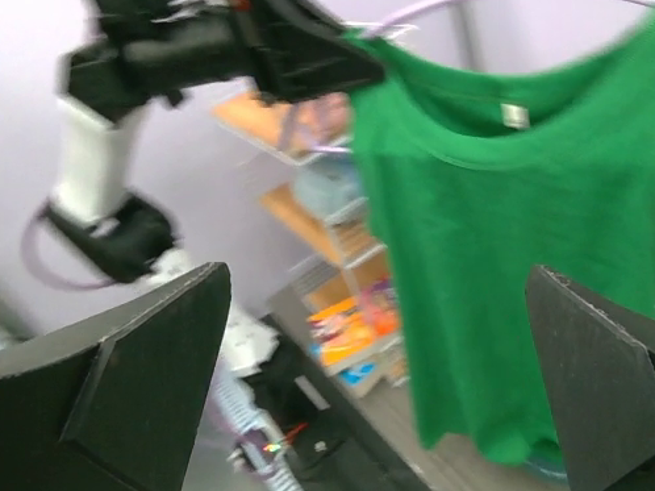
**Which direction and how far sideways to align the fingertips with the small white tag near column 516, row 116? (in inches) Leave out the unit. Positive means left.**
-3.4

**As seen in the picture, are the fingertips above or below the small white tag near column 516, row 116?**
below

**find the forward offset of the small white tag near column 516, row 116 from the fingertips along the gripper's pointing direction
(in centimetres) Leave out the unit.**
17.4

